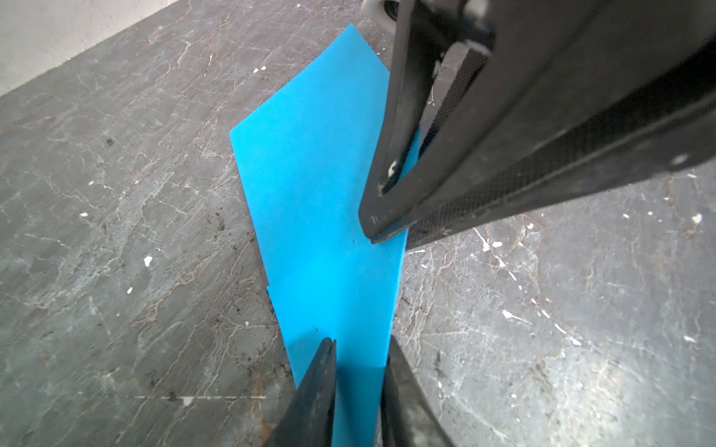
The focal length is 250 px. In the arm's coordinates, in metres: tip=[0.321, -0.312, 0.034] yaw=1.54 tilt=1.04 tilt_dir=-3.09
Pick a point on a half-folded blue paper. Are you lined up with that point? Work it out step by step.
Half-folded blue paper: at (322, 194)
Spot straight below the gripper: (354, 356)
Gap right in the picture ≈ -0.017 m
Gap up in the picture ≈ 0.072 m
Picture right, in the arm's axes = (cos(yaw), sin(yaw)) = (cos(1.54), sin(1.54)) = (0.031, 1.000)
Picture up, in the arm's axes = (-sin(yaw), cos(yaw)) = (-1.000, 0.031)
Move = gap right · picture right + gap up · picture up = -0.017 · (0.031, 1.000) + 0.072 · (-1.000, 0.031) = (-0.073, -0.015) m
Target = tip + move = (0.321, -0.312) + (-0.073, -0.015) = (0.248, -0.327) m
Distance to move = √((-0.073)² + (-0.015)²) = 0.075 m
Lined up (within 0.02 m)? 0.075 ≥ 0.02, so no
